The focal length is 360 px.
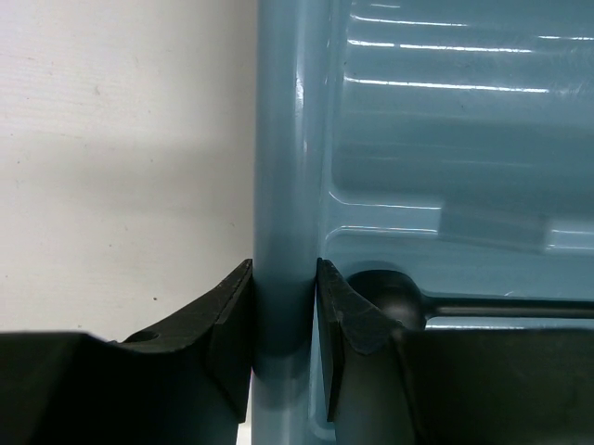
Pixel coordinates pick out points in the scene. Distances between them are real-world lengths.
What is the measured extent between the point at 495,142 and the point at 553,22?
61 mm

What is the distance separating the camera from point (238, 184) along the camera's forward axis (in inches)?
7.93

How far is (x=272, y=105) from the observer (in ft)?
0.365

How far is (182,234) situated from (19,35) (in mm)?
128

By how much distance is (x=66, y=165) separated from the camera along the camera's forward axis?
0.197 m

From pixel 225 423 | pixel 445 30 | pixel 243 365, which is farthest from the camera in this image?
pixel 445 30

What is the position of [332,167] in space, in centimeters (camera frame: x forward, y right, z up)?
(19.5, 1.8, 3.2)

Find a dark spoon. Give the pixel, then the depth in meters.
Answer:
(390, 295), 0.195 meters

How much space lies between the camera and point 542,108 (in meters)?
0.188

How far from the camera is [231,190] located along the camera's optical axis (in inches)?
7.96

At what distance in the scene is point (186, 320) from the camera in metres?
0.084

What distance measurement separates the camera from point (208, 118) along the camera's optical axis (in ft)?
0.632

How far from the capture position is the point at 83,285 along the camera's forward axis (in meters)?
0.214

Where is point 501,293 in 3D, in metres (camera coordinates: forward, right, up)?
(0.212, 0.119, -0.039)

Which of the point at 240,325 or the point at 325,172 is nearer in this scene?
the point at 240,325

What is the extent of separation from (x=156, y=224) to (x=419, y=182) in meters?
0.149

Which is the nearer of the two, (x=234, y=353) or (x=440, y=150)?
(x=234, y=353)

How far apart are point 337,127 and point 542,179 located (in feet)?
0.382
